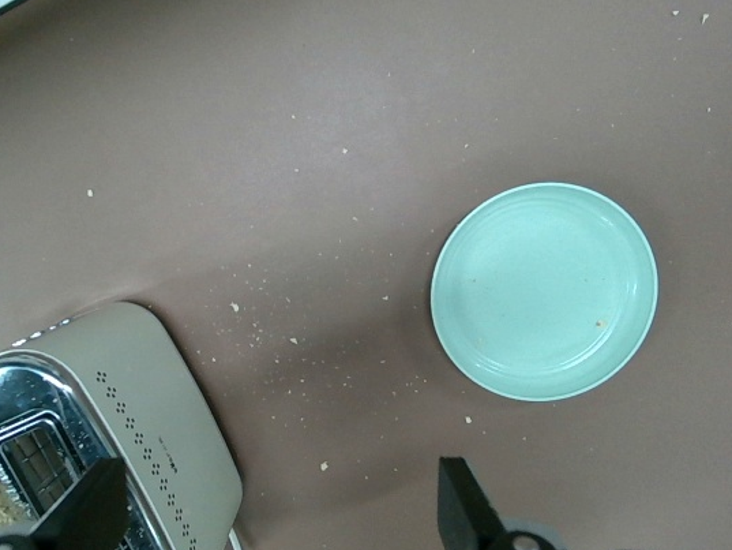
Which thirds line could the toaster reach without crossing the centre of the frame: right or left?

left

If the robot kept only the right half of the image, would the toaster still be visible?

no

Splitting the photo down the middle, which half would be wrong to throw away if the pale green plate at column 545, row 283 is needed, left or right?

right

